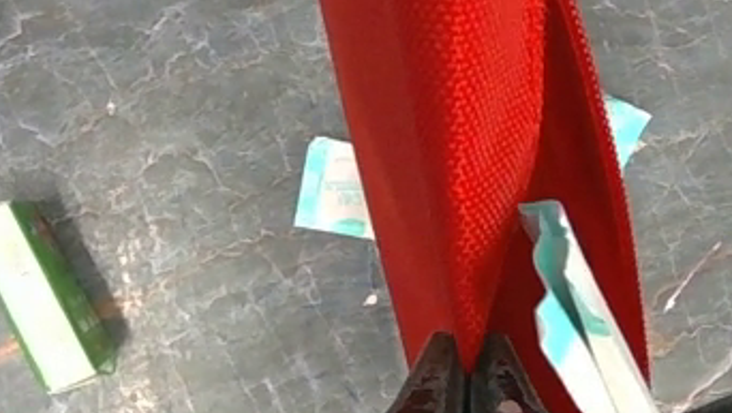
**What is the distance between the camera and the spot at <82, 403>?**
The spot at <82, 403> sits about 0.317m away.

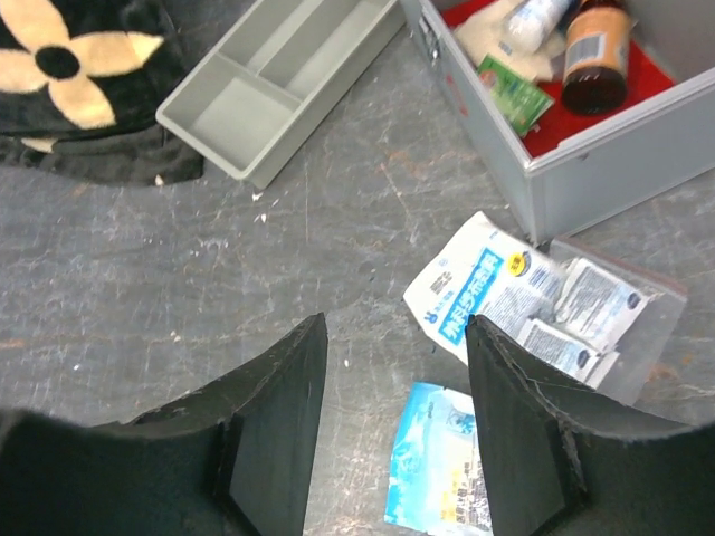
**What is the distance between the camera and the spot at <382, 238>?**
The spot at <382, 238> sits about 0.391m away.

